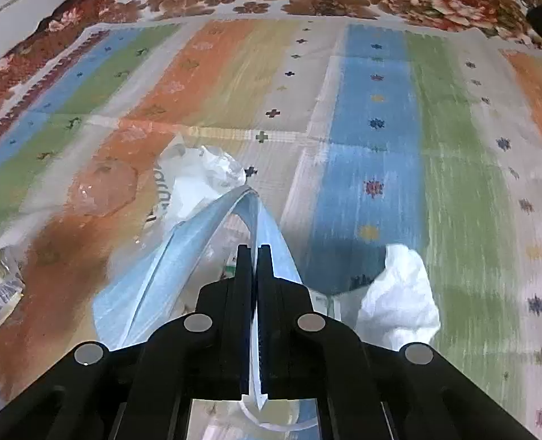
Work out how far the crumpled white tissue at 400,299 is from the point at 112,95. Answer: 56.2 cm
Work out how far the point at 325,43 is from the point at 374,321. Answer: 52.4 cm
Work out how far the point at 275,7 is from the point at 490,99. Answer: 54.9 cm
